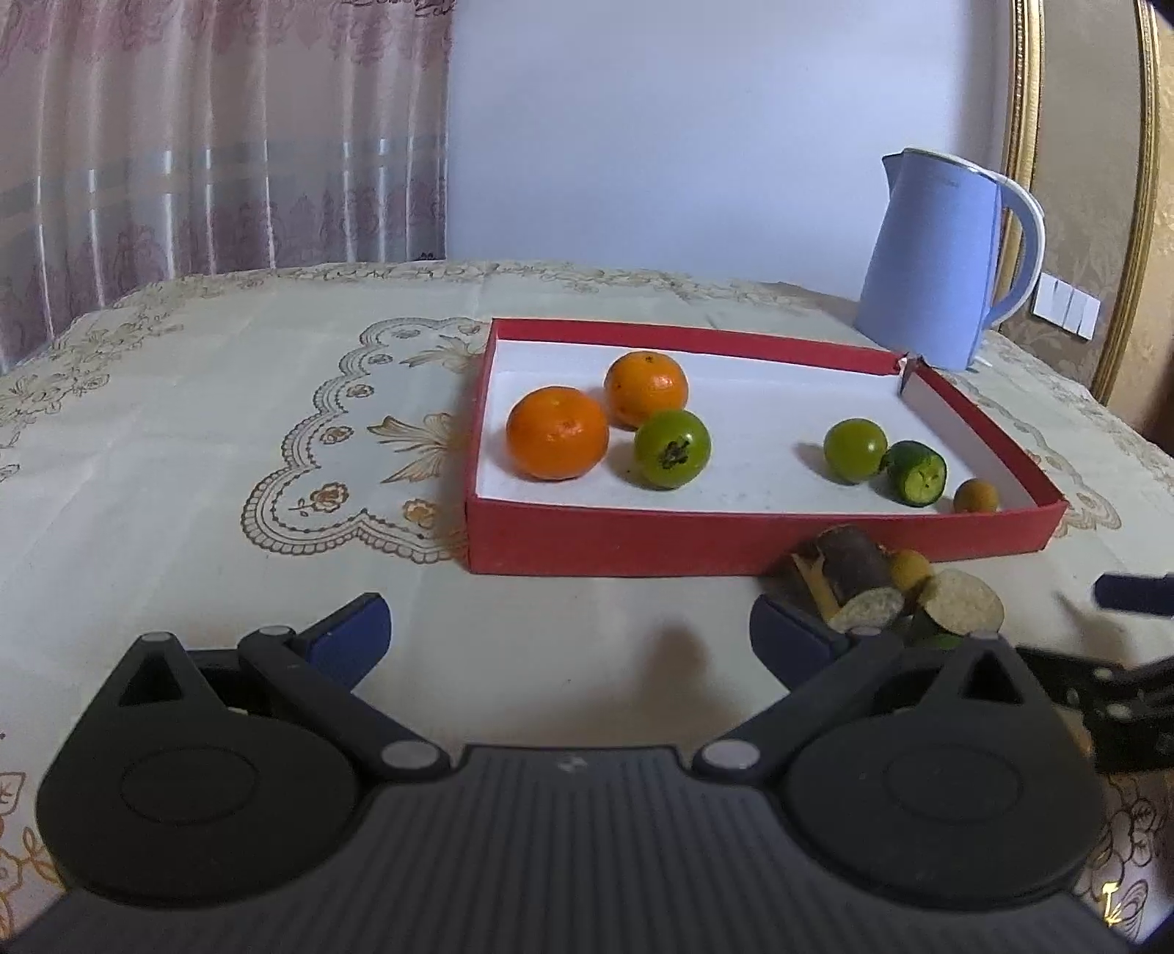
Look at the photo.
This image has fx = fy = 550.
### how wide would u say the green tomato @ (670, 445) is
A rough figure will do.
roughly 0.03 m

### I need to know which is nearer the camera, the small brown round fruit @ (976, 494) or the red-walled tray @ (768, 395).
That's the small brown round fruit.

